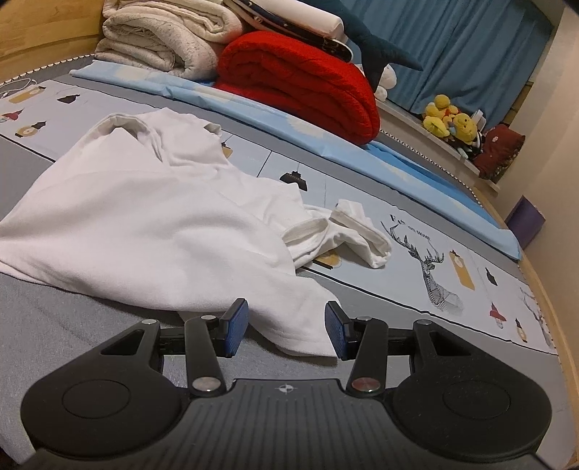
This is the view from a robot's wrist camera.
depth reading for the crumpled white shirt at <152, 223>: 25.0 centimeters
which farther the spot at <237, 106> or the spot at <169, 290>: the spot at <237, 106>
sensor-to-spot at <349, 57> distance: 74.5 centimeters
